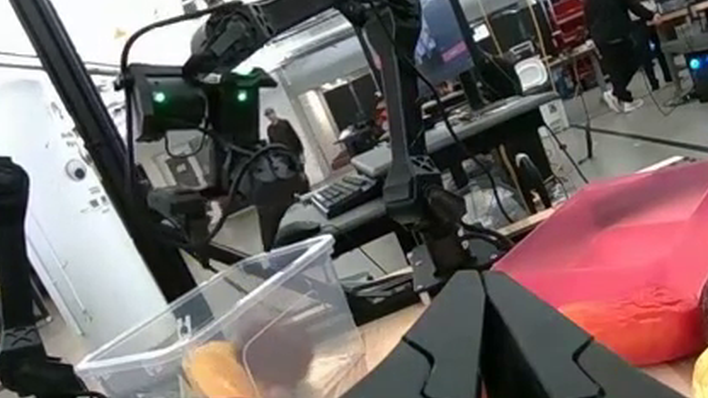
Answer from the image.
Query: which one closer to camera, the surface at (327, 266) or the surface at (562, 388)?
Result: the surface at (562, 388)
Query: Which lies at the greater depth: the surface at (639, 397) or the surface at (462, 165)?
Result: the surface at (462, 165)
Query: Is the surface at (579, 89) in excess of 80 inches from the lens? (Y/N)
Result: Y
